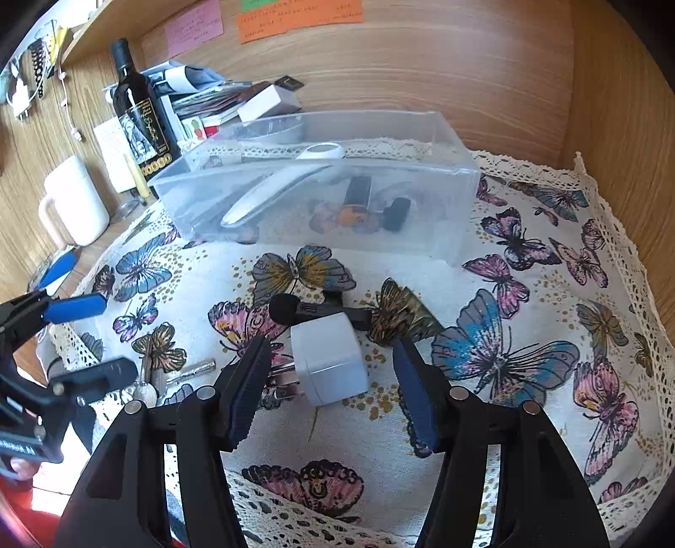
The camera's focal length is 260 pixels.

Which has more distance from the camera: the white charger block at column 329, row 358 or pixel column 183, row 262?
pixel column 183, row 262
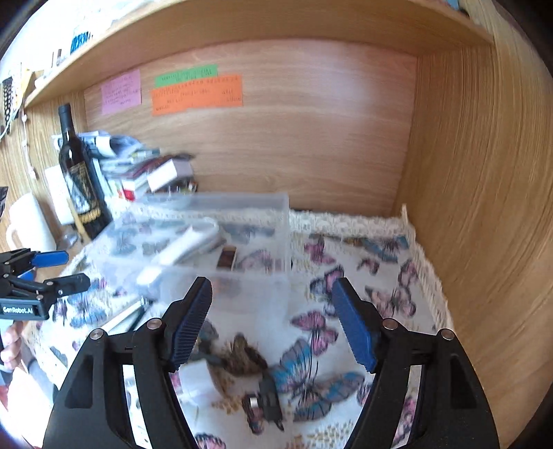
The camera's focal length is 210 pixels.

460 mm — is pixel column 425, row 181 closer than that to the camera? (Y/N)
Y
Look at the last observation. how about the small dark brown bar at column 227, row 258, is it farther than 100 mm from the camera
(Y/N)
Y
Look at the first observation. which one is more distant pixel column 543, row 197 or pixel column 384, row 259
pixel column 543, row 197
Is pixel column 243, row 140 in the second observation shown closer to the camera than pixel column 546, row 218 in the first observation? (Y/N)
N
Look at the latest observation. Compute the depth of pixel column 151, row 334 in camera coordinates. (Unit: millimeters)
63 mm
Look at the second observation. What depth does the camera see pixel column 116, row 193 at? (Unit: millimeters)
352 mm
